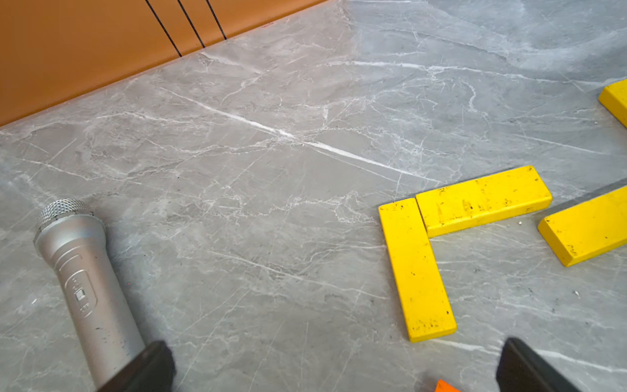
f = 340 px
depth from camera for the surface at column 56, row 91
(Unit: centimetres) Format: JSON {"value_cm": 52.0}
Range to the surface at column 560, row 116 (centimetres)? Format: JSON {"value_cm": 27.3}
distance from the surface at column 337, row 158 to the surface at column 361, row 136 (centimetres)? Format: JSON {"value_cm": 3.2}
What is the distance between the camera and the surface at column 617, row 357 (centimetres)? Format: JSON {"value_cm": 18.8}
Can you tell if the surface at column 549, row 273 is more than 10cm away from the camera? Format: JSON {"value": true}
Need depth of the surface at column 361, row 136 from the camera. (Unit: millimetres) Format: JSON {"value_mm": 320}
